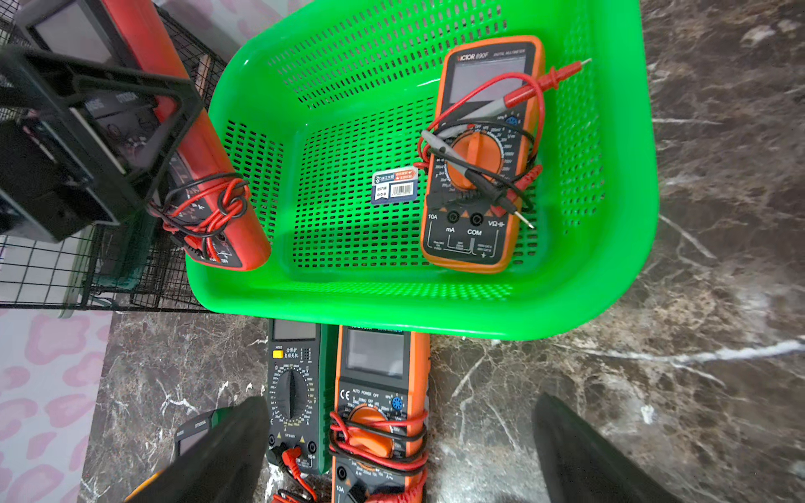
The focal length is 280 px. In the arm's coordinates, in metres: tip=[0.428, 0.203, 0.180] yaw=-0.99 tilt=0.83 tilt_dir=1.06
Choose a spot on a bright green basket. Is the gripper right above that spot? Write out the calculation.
Bright green basket: at (392, 314)
Where the gripper would land: (487, 364)
Gap right in the image ≈ -0.038 m
Gap up in the image ≈ 0.035 m
Image right, in the arm's axes = (cos(yaw), sin(yaw)) = (cos(-0.99), sin(-0.99)) = (0.549, -0.836)
Image up, in the arm's axes = (-sin(yaw), cos(yaw)) = (0.836, 0.549)
Move = gap right * image right + gap up * image up = -0.038 * (0.549, -0.836) + 0.035 * (0.836, 0.549) = (0.008, 0.051) m
Target = tip + move = (0.428, 0.203) + (0.008, 0.051) = (0.436, 0.254) m
Distance to move = sqrt(0.008^2 + 0.051^2) = 0.052 m
Lined up (within 0.02 m)? 0.052 >= 0.02, so no
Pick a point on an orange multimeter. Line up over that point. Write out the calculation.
Orange multimeter: at (479, 152)
Where the gripper would land: (487, 364)
Gap right in the image ≈ 0.014 m (measured in the arm's xy plane; from this camera angle, the point appears left of the landing spot)
Gap up in the image ≈ 0.150 m
Image right, in the arm's axes = (cos(yaw), sin(yaw)) = (cos(-0.99), sin(-0.99)) = (0.549, -0.836)
Image up, in the arm's axes = (-sin(yaw), cos(yaw)) = (0.836, 0.549)
Move = gap right * image right + gap up * image up = 0.014 * (0.549, -0.836) + 0.150 * (0.836, 0.549) = (0.133, 0.071) m
Target = tip + move = (0.428, 0.203) + (0.133, 0.071) = (0.561, 0.274) m
Distance to move = sqrt(0.133^2 + 0.071^2) = 0.151 m
Lined up before moving (within 0.02 m)? 0.151 >= 0.02, so no
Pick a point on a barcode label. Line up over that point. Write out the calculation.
Barcode label: at (395, 185)
Where the gripper would land: (487, 364)
Gap right in the image ≈ -0.081 m
Gap up in the image ≈ 0.164 m
Image right, in the arm's axes = (cos(yaw), sin(yaw)) = (cos(-0.99), sin(-0.99)) = (0.549, -0.836)
Image up, in the arm's axes = (-sin(yaw), cos(yaw)) = (0.836, 0.549)
Move = gap right * image right + gap up * image up = -0.081 * (0.549, -0.836) + 0.164 * (0.836, 0.549) = (0.093, 0.158) m
Target = tip + move = (0.428, 0.203) + (0.093, 0.158) = (0.521, 0.361) m
Distance to move = sqrt(0.093^2 + 0.158^2) = 0.183 m
Lined up before moving (within 0.02 m)? 0.183 >= 0.02, so no
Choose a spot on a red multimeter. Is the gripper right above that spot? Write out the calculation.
Red multimeter: at (205, 175)
Where the gripper would land: (487, 364)
Gap right in the image ≈ -0.141 m
Gap up in the image ≈ 0.115 m
Image right, in the arm's axes = (cos(yaw), sin(yaw)) = (cos(-0.99), sin(-0.99)) = (0.549, -0.836)
Image up, in the arm's axes = (-sin(yaw), cos(yaw)) = (0.836, 0.549)
Move = gap right * image right + gap up * image up = -0.141 * (0.549, -0.836) + 0.115 * (0.836, 0.549) = (0.019, 0.181) m
Target = tip + move = (0.428, 0.203) + (0.019, 0.181) = (0.447, 0.384) m
Distance to move = sqrt(0.019^2 + 0.181^2) = 0.182 m
Lined up (within 0.02 m)? 0.182 >= 0.02, so no
